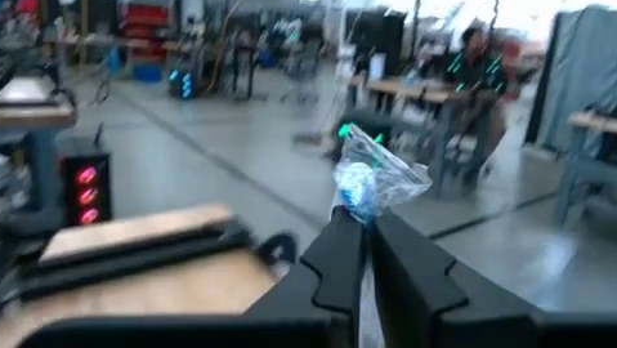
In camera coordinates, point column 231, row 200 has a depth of 3022 mm.
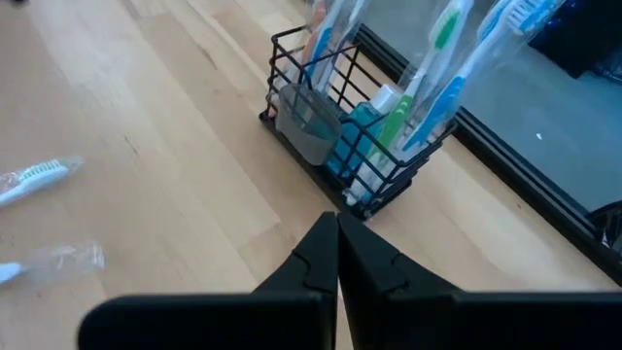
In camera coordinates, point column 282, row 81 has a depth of 284 mm.
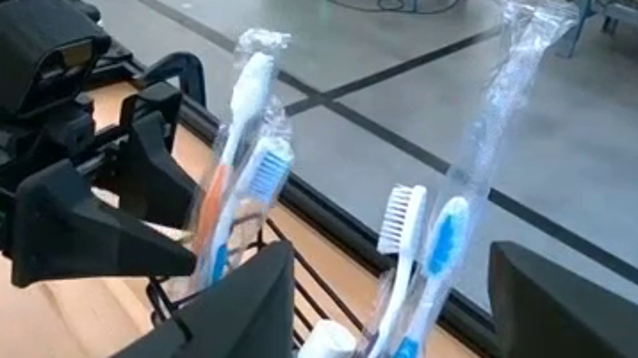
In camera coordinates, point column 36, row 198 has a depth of 245 mm.
